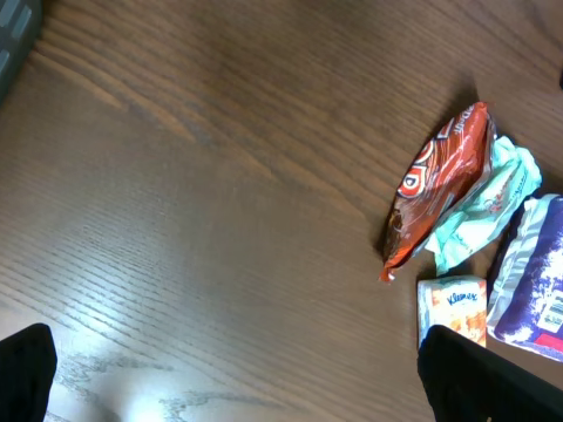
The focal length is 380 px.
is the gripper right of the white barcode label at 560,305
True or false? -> false
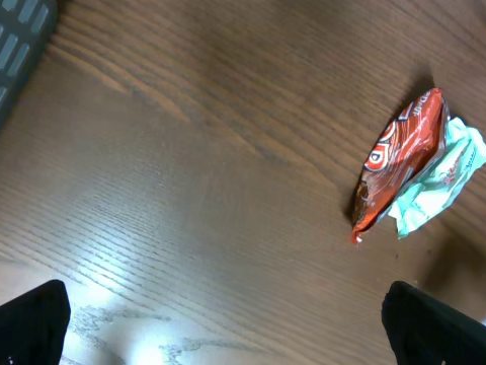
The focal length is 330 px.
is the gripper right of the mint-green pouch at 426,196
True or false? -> false
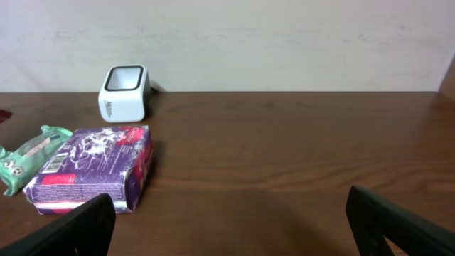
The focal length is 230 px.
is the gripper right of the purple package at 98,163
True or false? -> true
